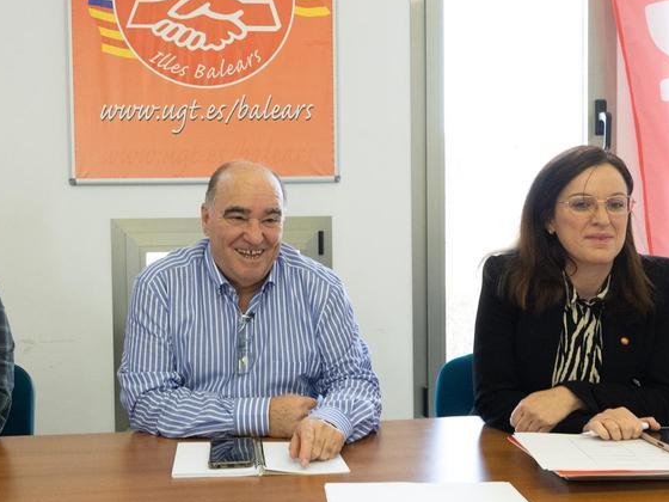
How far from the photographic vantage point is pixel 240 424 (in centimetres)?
186

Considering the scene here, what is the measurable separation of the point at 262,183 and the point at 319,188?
828 millimetres

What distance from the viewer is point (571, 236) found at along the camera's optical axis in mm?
2187

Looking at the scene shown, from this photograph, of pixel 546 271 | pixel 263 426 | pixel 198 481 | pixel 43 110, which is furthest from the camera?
pixel 43 110

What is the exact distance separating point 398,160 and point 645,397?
1.34 m

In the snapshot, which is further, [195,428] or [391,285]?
[391,285]

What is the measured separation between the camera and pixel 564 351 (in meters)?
2.19

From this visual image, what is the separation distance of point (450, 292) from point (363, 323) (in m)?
0.36

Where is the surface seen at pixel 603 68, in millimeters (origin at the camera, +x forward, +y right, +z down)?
(3271, 978, -666)

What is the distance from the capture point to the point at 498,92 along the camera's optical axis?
3282 millimetres

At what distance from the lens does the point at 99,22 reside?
113 inches

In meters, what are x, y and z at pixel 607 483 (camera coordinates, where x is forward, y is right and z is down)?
(1.56, 0.47, 0.41)

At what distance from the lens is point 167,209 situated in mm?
2983

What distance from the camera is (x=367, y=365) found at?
2.23 metres

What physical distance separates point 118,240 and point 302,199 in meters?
0.66

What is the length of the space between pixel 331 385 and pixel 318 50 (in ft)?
4.31

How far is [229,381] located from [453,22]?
1705 mm

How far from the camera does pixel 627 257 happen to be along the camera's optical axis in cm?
223

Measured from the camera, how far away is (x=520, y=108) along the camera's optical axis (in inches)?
130

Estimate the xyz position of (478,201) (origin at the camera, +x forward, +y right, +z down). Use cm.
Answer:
(328, 53, -18)

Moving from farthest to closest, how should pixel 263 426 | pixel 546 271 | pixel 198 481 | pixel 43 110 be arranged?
1. pixel 43 110
2. pixel 546 271
3. pixel 263 426
4. pixel 198 481

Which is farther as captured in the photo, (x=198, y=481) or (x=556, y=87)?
(x=556, y=87)

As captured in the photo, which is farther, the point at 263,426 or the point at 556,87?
the point at 556,87
